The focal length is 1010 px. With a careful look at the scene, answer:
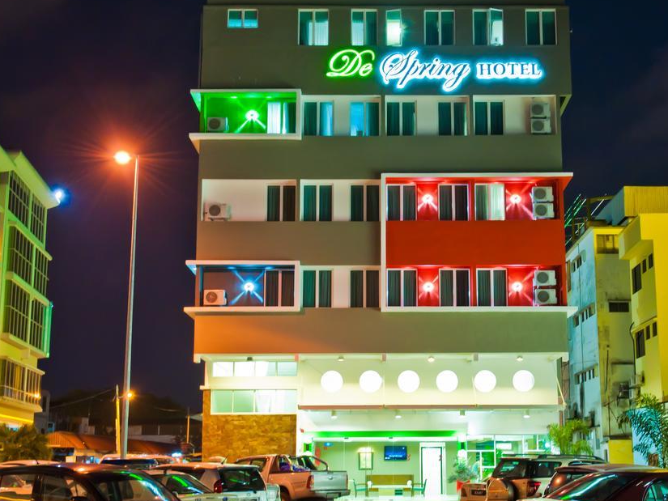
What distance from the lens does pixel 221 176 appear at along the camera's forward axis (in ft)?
146

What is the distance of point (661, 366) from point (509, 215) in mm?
16302

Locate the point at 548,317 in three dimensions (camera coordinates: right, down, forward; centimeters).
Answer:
(908, 284, 4238)

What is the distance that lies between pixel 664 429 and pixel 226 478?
29.7 m

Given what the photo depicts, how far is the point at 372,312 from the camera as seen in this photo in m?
42.9

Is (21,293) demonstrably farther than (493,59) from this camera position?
Yes

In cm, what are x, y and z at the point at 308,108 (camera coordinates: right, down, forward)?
(-111, -632, 4538)

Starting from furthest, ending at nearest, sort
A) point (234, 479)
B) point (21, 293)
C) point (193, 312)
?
1. point (21, 293)
2. point (193, 312)
3. point (234, 479)

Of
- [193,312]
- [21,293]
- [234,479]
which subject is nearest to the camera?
[234,479]

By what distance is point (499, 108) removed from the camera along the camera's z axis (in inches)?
1769

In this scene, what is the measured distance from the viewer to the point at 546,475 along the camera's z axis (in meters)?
25.5

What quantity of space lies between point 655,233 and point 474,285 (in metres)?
16.3

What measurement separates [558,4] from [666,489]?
115 ft

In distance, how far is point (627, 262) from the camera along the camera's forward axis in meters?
65.5

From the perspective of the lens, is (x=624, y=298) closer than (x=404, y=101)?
No

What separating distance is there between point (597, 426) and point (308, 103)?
3353cm

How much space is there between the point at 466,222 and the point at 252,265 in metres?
9.35

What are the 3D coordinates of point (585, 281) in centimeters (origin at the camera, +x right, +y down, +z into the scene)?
(1753, 214, 6983)

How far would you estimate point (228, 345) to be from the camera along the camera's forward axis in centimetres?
4279

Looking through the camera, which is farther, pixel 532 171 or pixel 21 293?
pixel 21 293

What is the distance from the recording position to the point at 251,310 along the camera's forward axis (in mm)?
42794

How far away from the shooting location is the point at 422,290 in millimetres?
43113

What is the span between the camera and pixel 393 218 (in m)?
43.5
